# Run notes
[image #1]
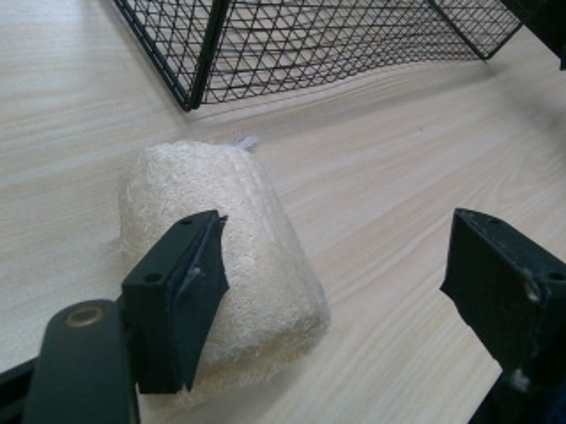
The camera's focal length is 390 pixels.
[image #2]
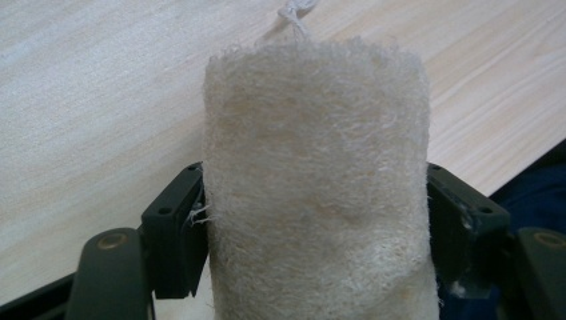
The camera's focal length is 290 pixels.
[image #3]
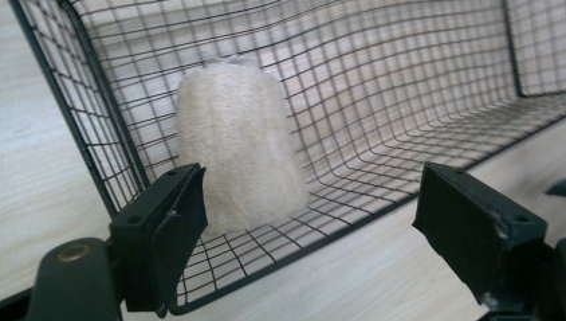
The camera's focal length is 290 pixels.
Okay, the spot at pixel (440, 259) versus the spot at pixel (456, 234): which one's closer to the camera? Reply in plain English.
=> The spot at pixel (456, 234), it seems.
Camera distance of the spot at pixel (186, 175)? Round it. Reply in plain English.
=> Its depth is about 9 cm.
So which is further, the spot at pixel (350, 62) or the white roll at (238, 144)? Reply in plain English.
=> My answer is the spot at pixel (350, 62).
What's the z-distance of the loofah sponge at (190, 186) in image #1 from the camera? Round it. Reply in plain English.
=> Estimated at 12 cm.
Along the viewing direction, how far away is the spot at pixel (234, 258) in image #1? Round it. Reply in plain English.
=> 11 cm or so.
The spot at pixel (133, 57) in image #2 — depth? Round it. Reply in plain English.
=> 12 cm.
